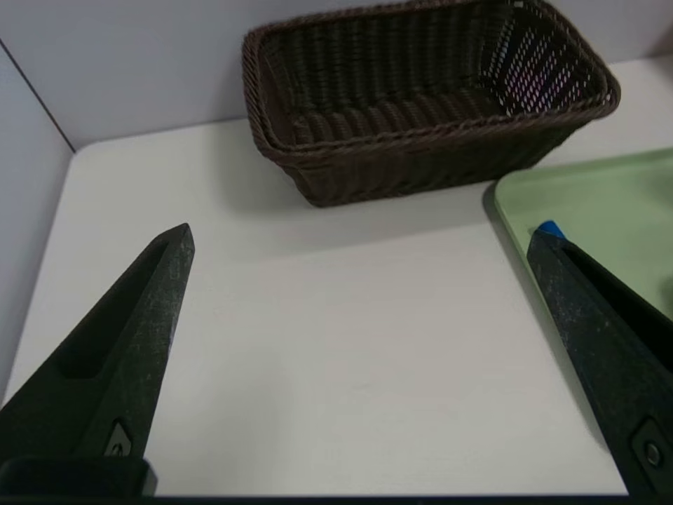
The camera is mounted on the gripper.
Q1. Please tell me whether the point at (312, 259) or the point at (617, 132) is farther from the camera. Tell me briefly.
A1. The point at (617, 132), it's more distant.

Q2. ok so the point at (490, 149) and the point at (497, 482), which one is further away from the camera in this shot
Tell me briefly.
A2. The point at (490, 149) is the more distant one.

Q3. Tell me how far into the scene the point at (274, 202) sits, measured from the camera. Tell me briefly.
A3. Around 44.7 cm.

Q4. Estimate the real-world distance between the point at (312, 259) and the point at (617, 132). Tell me briefly.
A4. They're about 34.9 cm apart.

Q5. Is it more than 100 cm from the camera to the point at (242, 156)?
A5. no

Q6. distance camera the point at (111, 185)
Tell me briefly.
A6. Its depth is about 47.9 cm.

